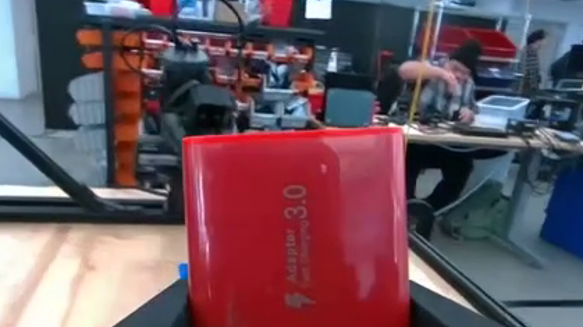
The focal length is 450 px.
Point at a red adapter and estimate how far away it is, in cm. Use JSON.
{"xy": [297, 205], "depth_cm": 8.6}
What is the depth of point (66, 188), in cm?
71.3
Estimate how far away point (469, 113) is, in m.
2.74
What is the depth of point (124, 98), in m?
2.56
